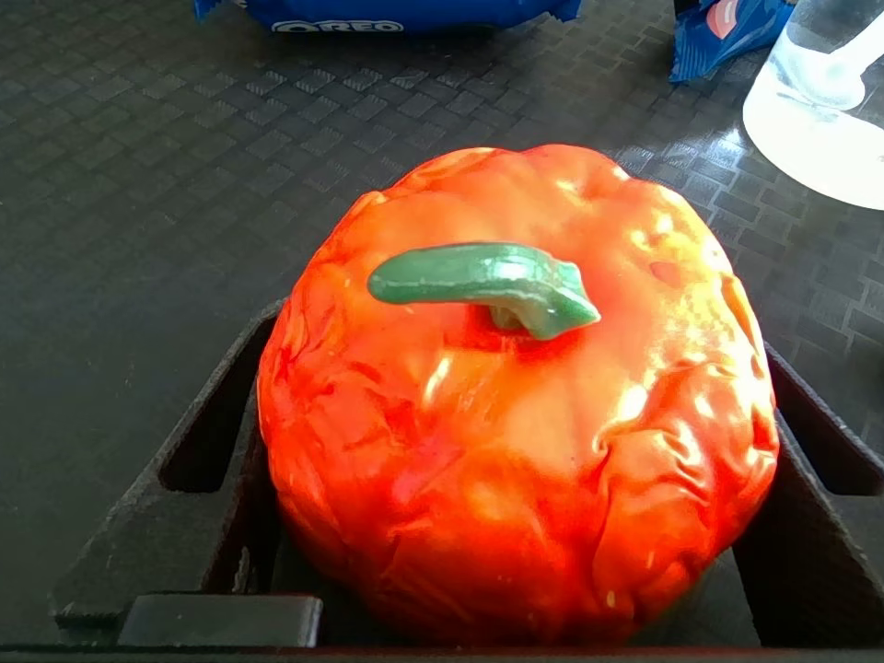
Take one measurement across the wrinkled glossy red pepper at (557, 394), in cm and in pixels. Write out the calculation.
Actual span ≈ 6.7 cm
Endpoints: (260, 407), (771, 386)
Span in pixels = √((771 - 260)² + (407 - 386)²) = 511 px
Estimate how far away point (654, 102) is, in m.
0.191
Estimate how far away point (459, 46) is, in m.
0.201
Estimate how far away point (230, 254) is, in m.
0.144
